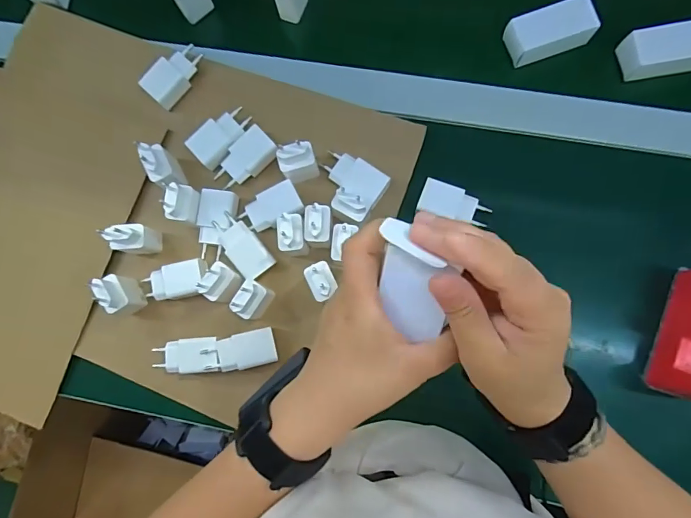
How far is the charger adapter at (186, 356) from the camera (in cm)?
47.8
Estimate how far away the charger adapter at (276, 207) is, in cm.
48.9
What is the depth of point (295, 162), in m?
0.457
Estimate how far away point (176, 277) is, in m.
0.479
